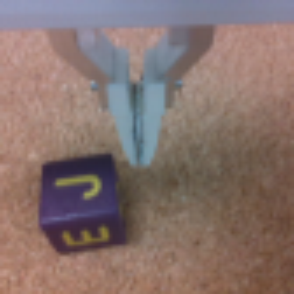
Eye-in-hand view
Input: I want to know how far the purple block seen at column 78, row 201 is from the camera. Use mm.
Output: 163 mm.
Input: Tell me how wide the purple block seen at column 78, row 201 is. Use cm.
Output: 3.4 cm.
